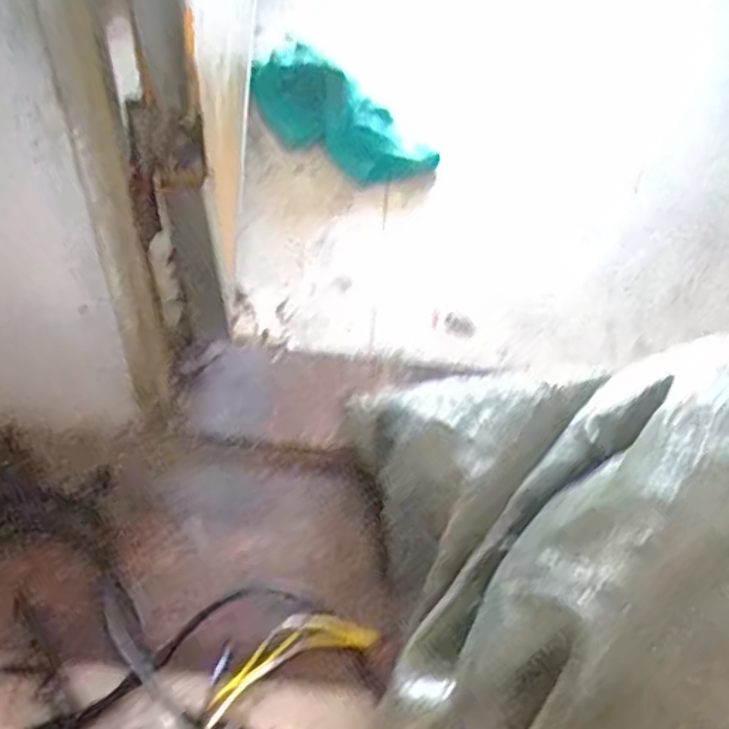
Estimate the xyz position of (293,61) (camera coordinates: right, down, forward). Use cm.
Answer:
(-9.0, -38.3, 98.8)

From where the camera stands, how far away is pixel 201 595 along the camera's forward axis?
598 millimetres

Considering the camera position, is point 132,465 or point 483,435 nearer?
point 483,435

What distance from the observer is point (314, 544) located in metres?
0.62

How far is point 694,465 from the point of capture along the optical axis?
425mm

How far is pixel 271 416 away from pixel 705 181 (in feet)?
2.14

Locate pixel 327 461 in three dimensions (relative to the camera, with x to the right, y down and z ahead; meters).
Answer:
(-0.032, 0.084, 0.674)

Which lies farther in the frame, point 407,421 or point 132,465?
point 132,465

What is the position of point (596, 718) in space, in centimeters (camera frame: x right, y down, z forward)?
(11.7, 17.8, 39.2)

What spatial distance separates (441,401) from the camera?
2.012 feet

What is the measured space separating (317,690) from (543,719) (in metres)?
0.21

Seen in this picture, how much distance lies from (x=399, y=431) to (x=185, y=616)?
0.701 feet

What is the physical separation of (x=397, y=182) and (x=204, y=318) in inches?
14.12

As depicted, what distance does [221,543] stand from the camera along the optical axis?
0.63 meters

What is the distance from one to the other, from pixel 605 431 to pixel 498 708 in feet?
0.72

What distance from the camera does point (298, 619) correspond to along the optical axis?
582 millimetres

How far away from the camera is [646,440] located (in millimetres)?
449

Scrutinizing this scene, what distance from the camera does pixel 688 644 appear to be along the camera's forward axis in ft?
1.36

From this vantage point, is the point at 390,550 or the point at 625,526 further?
the point at 390,550

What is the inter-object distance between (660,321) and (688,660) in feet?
1.55

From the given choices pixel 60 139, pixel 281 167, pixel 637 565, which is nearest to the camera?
pixel 637 565

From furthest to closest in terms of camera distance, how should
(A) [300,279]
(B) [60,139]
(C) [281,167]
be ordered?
1. (C) [281,167]
2. (A) [300,279]
3. (B) [60,139]

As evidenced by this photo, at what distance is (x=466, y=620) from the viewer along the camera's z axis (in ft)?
1.67
